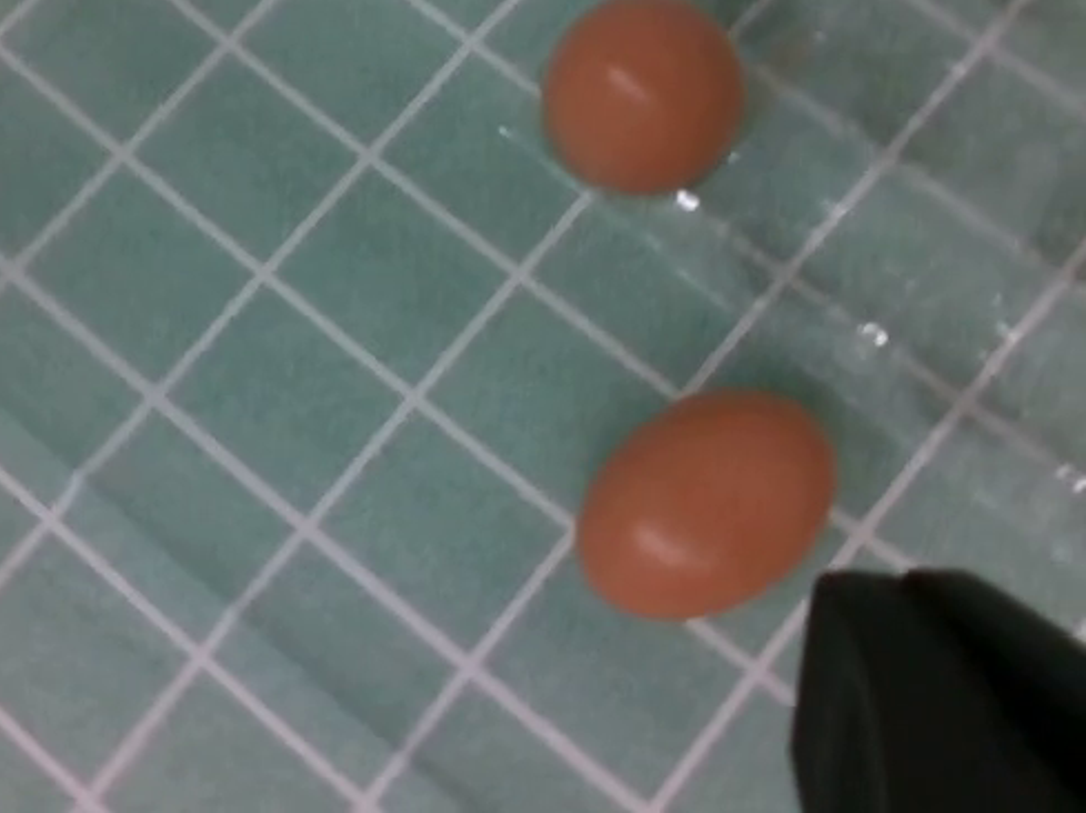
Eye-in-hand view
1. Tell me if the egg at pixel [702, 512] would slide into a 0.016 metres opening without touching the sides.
no
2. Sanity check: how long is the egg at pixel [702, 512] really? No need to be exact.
0.06 metres
